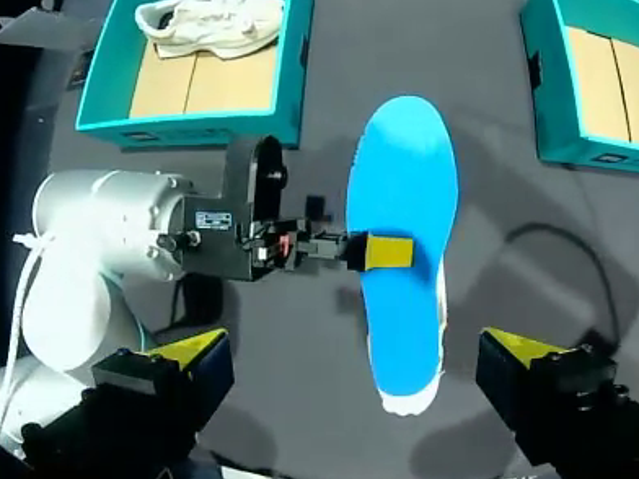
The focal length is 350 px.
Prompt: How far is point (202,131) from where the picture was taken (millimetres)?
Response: 480mm.

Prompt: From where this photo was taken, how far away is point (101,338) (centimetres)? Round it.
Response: 24cm.

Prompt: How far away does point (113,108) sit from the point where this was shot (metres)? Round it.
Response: 0.54m.

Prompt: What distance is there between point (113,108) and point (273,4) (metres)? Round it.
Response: 0.35m.

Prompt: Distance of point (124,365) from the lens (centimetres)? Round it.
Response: 7cm.

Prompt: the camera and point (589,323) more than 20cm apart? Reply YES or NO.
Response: YES.

